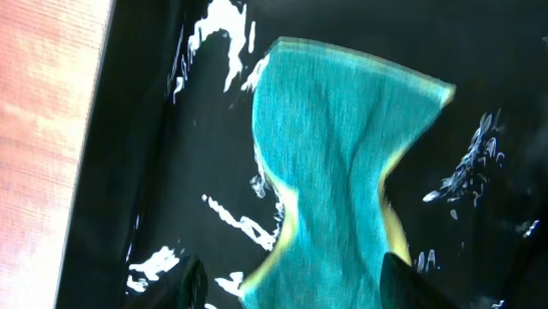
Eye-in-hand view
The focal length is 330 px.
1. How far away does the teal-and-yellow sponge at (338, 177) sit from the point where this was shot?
0.107 meters.
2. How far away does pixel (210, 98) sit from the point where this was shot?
0.152 meters.
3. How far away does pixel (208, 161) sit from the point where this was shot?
0.157 meters.
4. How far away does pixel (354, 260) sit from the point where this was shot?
0.111 meters.
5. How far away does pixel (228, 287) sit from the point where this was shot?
0.165 meters.
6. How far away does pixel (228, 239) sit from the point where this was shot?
0.161 meters.
